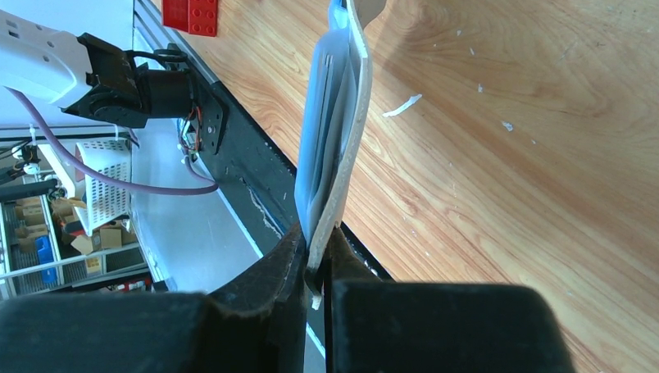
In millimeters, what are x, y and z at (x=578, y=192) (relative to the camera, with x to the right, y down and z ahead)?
(120, 3, 167)

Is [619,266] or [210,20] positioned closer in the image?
[619,266]

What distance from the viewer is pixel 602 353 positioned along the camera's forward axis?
0.554 feet

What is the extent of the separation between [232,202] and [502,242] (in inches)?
13.15

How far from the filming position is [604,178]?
0.518 feet

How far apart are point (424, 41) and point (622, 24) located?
9.7cm

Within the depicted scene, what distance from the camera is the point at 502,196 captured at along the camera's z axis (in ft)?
0.636

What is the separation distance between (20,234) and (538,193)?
5.027 m

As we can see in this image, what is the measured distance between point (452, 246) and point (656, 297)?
9.7cm

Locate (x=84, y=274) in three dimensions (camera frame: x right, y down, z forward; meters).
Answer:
(-2.642, 0.948, 3.774)

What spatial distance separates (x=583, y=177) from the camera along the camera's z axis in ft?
0.539

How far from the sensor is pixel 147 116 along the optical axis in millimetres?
428

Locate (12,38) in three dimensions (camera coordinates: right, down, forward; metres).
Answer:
(-0.272, -0.127, 0.301)

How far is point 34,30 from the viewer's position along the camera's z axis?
0.324 meters

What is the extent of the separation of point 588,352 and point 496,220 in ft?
0.253

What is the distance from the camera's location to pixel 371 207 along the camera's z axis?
0.271m

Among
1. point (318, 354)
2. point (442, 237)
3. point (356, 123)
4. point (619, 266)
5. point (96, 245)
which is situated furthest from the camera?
point (96, 245)

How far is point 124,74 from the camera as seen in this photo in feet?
1.320

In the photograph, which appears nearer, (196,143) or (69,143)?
(196,143)

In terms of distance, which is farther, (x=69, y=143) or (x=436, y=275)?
(x=69, y=143)

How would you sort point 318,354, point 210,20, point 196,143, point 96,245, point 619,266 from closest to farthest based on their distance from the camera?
point 619,266, point 318,354, point 210,20, point 196,143, point 96,245

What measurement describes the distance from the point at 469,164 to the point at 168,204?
60.6 centimetres

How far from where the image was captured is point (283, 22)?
12.62 inches
